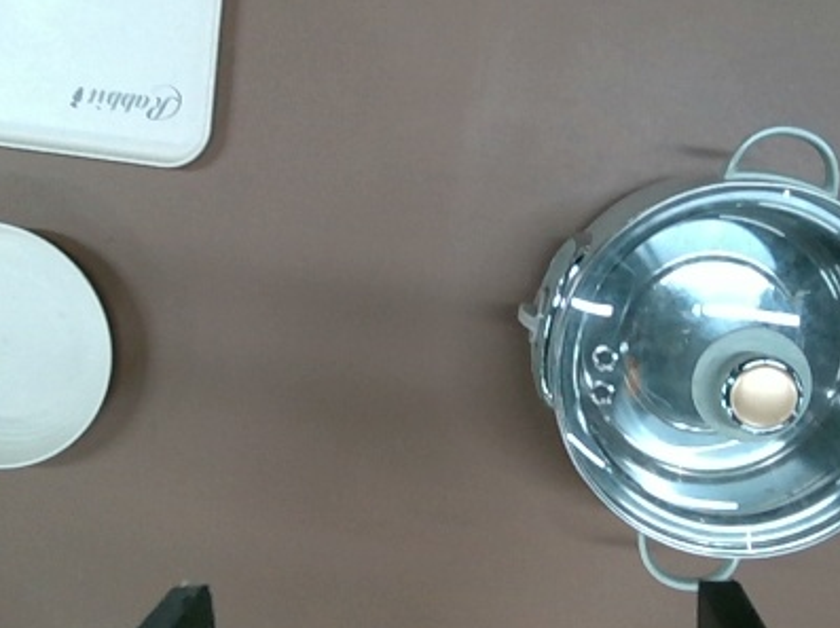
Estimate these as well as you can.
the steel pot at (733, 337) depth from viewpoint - 47.8cm.
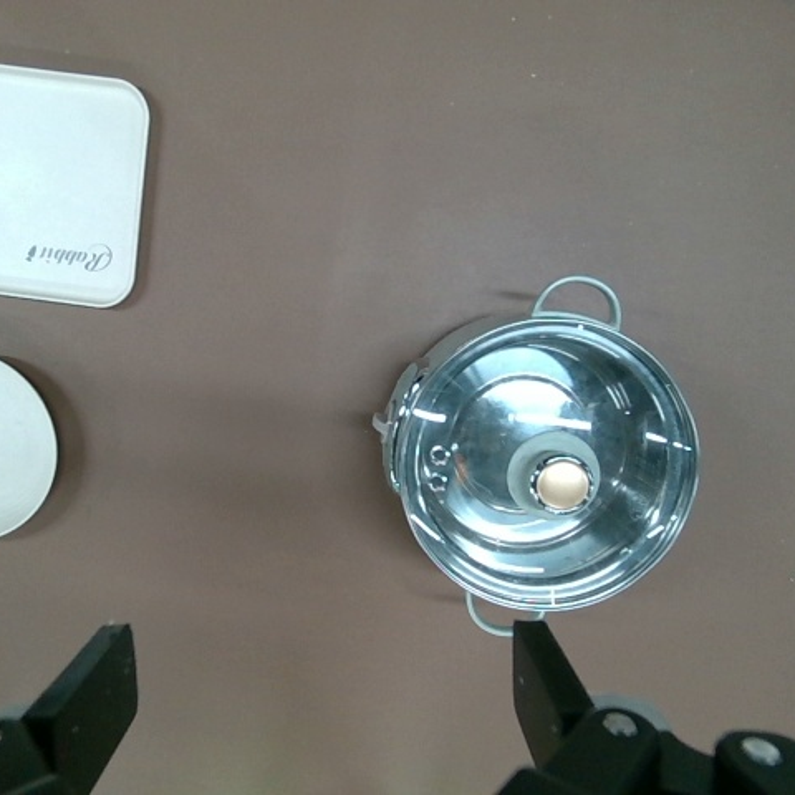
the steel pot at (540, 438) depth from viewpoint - 48.0cm.
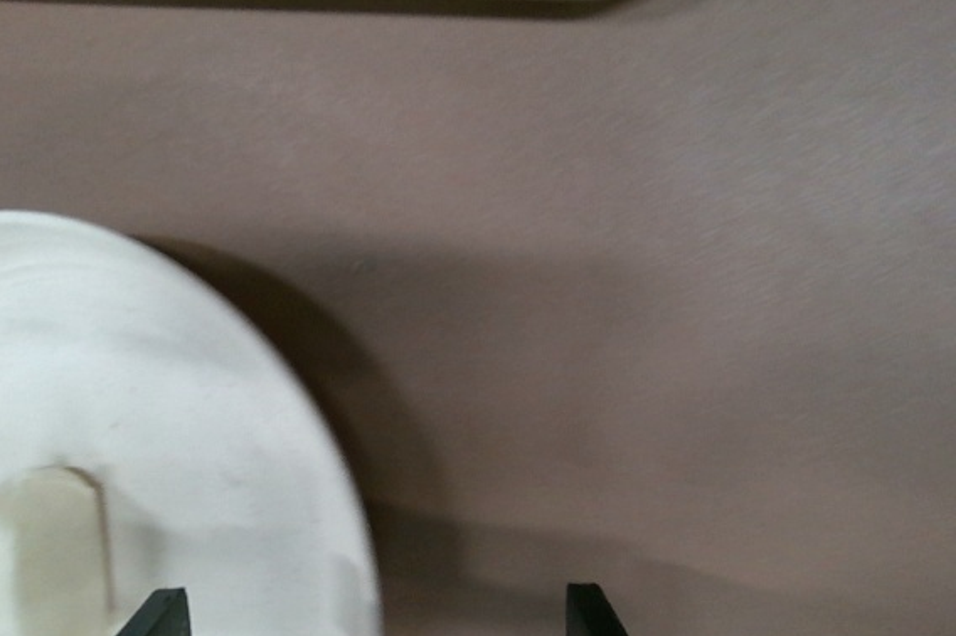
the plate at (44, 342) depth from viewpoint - 19.6cm.
